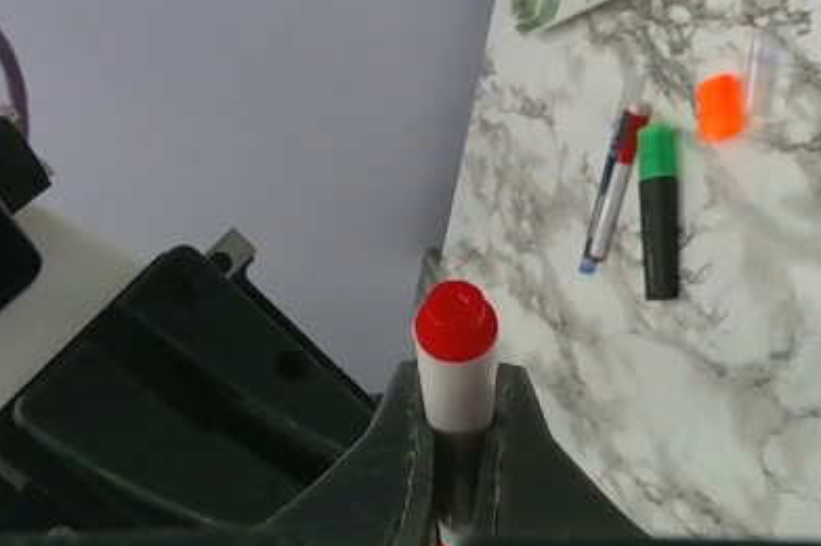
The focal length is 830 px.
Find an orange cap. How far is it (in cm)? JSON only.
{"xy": [719, 93], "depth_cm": 44.1}
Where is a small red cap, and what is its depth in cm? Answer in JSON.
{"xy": [456, 320], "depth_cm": 10.1}
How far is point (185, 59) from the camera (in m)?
0.74
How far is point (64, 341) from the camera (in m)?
0.20
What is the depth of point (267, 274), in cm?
87.0
